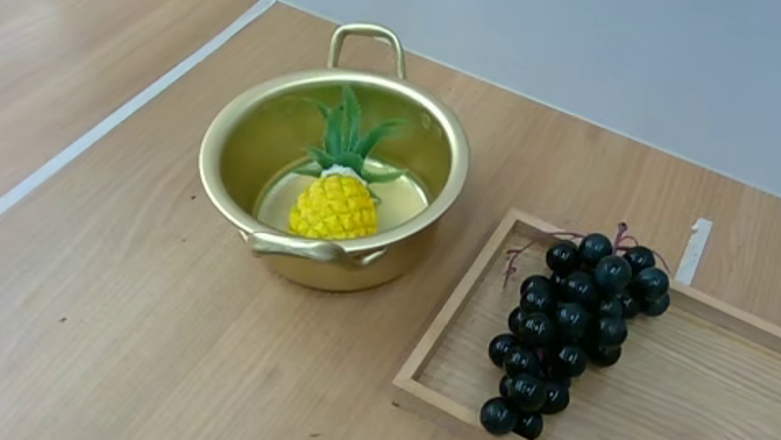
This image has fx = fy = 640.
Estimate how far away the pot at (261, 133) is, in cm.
43.9
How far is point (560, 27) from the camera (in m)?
0.495
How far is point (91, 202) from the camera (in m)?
0.449
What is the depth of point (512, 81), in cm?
55.4
